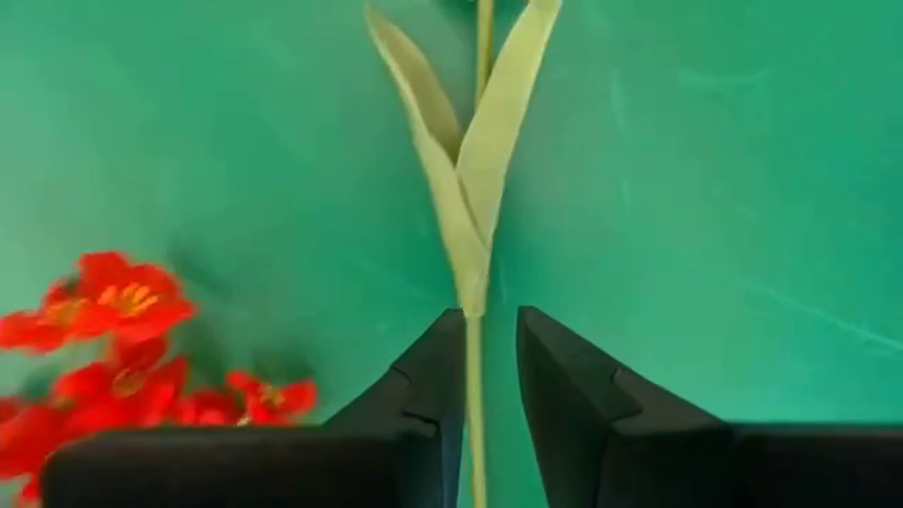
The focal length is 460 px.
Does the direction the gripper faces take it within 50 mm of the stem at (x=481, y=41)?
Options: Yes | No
No
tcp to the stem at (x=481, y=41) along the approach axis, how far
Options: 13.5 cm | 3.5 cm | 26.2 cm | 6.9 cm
6.9 cm
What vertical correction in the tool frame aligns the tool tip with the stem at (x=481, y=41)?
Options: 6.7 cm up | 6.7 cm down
6.7 cm up
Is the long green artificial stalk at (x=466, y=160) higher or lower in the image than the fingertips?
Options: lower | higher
higher
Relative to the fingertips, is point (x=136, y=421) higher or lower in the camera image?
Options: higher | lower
lower
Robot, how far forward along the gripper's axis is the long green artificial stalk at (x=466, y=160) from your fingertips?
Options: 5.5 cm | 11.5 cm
5.5 cm
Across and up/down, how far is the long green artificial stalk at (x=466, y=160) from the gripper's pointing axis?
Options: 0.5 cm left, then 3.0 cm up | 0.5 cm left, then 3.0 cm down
0.5 cm left, then 3.0 cm up
